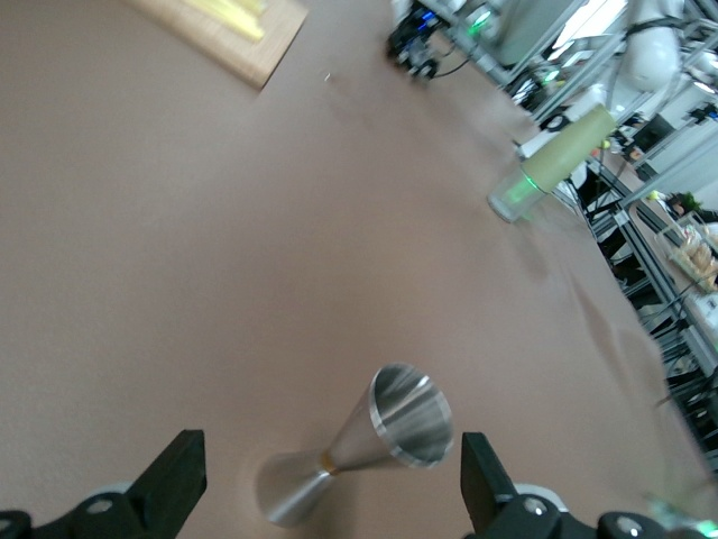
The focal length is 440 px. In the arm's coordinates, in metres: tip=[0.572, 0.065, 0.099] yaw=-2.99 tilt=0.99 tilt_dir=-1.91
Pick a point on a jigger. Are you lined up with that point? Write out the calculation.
Jigger: pixel (381, 431)
Going straight down, the gripper lands at: (223, 507)
Error right in the image ≈ 0.032 m
Error up in the image ≈ 0.014 m
Image right, in the arm's axes = (cos(yaw), sin(yaw)) = (cos(-2.99), sin(-2.99)) = (-0.989, -0.151)
Image up, in the arm's axes = (-sin(yaw), cos(yaw)) = (0.151, -0.989)
Move = error right × image right + error up × image up = 0.032 × (-0.989, -0.151) + 0.014 × (0.151, -0.989) = (-0.030, -0.019) m
New position = tip + move = (0.572, 0.065) + (-0.030, -0.019) = (0.542, 0.046) m
Distance to move = √((-0.030)² + (-0.019)²) = 0.036 m
Lined up (within 0.02 m)? 0.036 ≥ 0.02, so no
